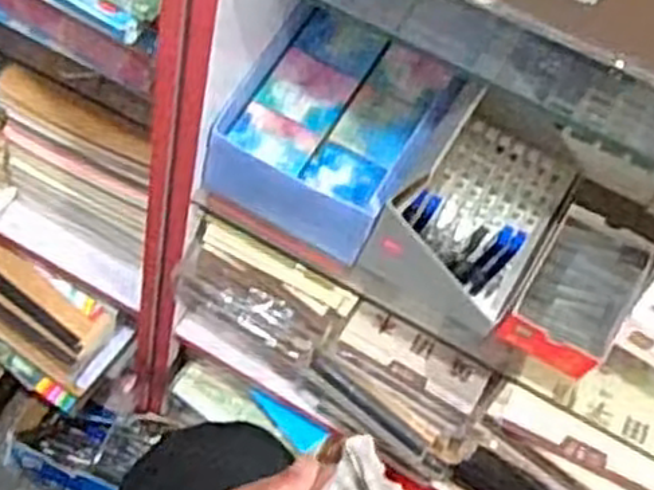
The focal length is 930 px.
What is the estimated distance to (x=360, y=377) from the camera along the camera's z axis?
0.86 metres

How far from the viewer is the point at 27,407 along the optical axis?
115.8 centimetres

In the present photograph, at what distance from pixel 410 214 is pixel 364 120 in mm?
119

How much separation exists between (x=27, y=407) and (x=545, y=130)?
0.72 meters

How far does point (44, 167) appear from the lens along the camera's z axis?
0.92 meters

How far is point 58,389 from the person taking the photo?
3.453 ft

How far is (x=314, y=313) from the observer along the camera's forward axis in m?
0.81

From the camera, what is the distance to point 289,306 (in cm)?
81.0

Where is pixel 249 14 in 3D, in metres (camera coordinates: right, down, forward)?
(-0.054, -0.151, 0.624)

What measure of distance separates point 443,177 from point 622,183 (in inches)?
5.67

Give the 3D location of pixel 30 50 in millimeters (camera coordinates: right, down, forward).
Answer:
(-248, -163, 754)

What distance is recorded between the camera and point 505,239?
0.67m

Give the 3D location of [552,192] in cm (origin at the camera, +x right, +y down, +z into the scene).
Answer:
(16.9, -3.9, 78.5)

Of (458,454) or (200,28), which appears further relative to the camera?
(458,454)

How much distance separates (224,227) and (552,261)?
266 millimetres

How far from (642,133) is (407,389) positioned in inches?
13.91

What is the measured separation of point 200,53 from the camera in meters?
0.60

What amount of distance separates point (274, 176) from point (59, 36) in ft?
0.66

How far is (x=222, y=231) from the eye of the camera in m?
0.82
